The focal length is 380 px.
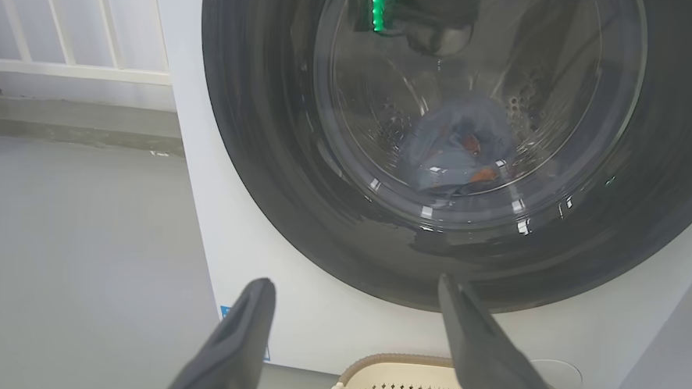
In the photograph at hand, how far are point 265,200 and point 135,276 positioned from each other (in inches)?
21.80

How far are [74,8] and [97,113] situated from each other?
32.7 centimetres

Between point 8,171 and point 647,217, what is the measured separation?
1624 mm

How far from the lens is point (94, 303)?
734mm

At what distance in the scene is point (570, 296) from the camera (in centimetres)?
38.6

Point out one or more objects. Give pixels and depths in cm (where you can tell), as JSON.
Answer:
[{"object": "washing machine door", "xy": [258, 140], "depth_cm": 39.3}, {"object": "clothes", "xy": [454, 148]}]

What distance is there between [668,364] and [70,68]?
181.4 cm

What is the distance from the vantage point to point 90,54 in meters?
1.308

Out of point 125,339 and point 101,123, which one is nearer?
point 125,339

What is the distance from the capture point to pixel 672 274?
386mm

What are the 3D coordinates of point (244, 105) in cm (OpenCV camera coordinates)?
(-9.3, -8.2, 37.3)

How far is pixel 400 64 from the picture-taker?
379 millimetres

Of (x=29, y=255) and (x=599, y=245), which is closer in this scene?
(x=599, y=245)

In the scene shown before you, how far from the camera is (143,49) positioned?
126.3 centimetres

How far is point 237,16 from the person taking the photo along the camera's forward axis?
344mm

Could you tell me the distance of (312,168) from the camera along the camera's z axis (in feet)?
1.338

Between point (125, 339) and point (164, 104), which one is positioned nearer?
point (125, 339)

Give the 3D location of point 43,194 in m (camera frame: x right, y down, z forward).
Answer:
(-0.854, 0.002, 1.112)
